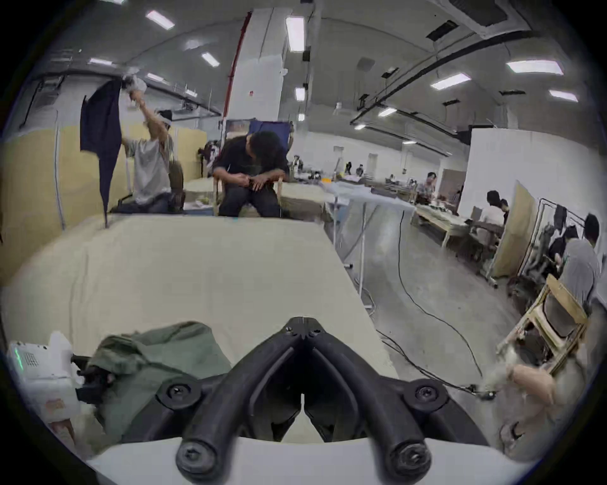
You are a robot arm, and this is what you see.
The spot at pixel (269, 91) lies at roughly 114.6 inches from the camera.
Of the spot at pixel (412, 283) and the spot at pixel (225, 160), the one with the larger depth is the spot at pixel (412, 283).
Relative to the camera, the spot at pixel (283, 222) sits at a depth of 35.2 inches.
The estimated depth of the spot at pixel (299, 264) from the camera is 23.1 inches.
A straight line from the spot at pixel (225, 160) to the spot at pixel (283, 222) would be 30.1 inches long.
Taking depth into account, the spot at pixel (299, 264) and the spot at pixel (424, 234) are 126.9 inches apart.
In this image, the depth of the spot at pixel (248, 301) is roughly 15.9 inches.
